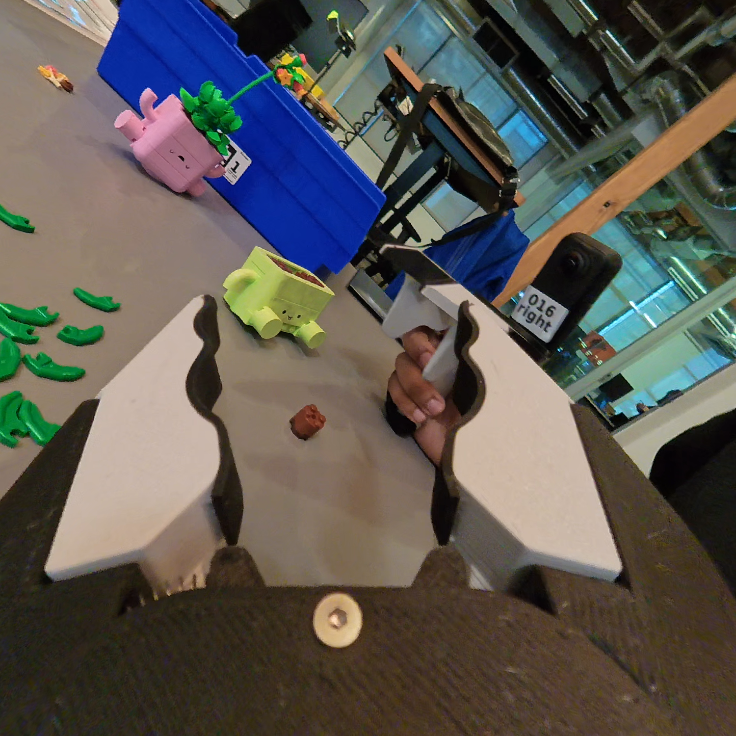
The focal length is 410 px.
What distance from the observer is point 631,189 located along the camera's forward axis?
8.067 feet

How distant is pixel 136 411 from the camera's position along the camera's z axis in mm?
84

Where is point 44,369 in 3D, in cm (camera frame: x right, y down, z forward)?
(-11.4, 0.1, 13.8)

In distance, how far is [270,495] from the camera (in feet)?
0.622

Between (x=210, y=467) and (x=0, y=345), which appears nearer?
(x=210, y=467)

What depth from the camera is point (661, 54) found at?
3225mm

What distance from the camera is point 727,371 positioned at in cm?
266.2

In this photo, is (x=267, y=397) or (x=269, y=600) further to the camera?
(x=267, y=397)

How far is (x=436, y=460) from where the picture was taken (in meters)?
0.344

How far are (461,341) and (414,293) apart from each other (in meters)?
0.155

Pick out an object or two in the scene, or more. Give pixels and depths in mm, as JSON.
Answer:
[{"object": "small brown brick", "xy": [308, 421], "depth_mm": 229}]

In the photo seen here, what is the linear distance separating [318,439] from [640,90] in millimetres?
4922

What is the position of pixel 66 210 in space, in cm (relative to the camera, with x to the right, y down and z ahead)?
(-15.8, -8.2, 20.0)

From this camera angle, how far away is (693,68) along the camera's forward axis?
3.199m

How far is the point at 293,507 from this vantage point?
0.196 metres

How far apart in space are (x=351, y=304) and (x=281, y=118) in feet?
0.665

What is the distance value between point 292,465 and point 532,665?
17.6 centimetres

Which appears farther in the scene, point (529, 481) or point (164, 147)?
point (164, 147)
